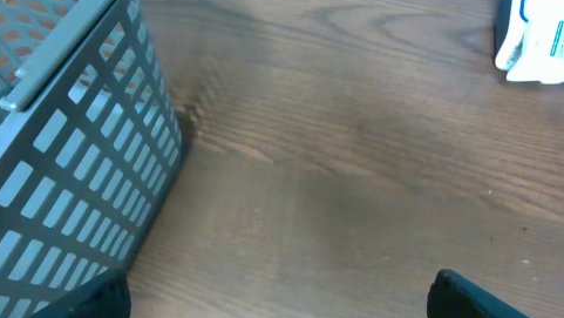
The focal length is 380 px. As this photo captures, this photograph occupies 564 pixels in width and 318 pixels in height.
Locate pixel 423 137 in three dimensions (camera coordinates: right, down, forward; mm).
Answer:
(175, -26, 473)

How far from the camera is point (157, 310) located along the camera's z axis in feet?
1.318

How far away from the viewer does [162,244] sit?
0.433 meters

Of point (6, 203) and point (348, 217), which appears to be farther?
point (348, 217)

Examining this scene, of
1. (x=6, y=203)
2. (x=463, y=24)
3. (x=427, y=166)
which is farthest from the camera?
(x=463, y=24)

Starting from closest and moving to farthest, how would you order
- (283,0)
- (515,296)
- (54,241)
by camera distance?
(54,241) → (515,296) → (283,0)

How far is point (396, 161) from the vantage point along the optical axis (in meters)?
0.462

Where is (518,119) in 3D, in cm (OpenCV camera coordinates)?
(29.6, -5.0, 47.7)

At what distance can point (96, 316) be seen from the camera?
0.273 feet

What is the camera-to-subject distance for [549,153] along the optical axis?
0.455 metres

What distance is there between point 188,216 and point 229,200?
51mm

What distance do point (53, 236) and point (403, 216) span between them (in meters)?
0.342

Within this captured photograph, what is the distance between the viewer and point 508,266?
15.79 inches

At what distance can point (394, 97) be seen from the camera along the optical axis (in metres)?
0.502

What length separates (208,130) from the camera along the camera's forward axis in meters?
0.496

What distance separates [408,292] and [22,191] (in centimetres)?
35.4

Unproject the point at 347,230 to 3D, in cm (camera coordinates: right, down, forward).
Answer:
(7.3, 8.0, 42.8)

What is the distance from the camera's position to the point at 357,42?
1.796 ft

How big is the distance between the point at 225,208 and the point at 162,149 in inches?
4.24

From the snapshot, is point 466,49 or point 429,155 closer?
point 429,155

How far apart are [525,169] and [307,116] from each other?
266mm

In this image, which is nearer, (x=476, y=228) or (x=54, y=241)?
(x=54, y=241)

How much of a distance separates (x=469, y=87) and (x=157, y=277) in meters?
0.453
